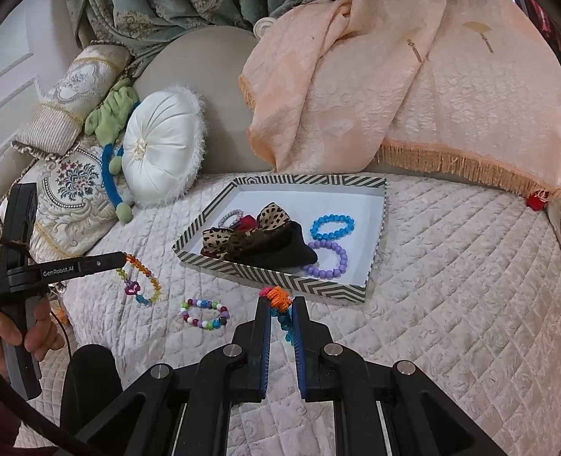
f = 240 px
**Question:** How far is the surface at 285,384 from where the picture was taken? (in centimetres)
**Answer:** 20.1 centimeters.

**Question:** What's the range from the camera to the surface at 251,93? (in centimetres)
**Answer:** 51.5 centimeters.

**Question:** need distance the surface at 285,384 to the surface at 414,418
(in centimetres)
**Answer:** 19.9 centimeters.

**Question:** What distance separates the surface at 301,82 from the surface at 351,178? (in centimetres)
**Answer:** 23.2 centimeters.

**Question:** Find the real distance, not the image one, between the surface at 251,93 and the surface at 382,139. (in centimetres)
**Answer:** 33.3 centimeters.

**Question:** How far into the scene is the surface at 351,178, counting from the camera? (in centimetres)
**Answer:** 40.3 centimeters.

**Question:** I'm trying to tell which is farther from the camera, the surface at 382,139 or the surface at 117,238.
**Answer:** The surface at 117,238.

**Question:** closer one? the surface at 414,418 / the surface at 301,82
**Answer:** The surface at 414,418.

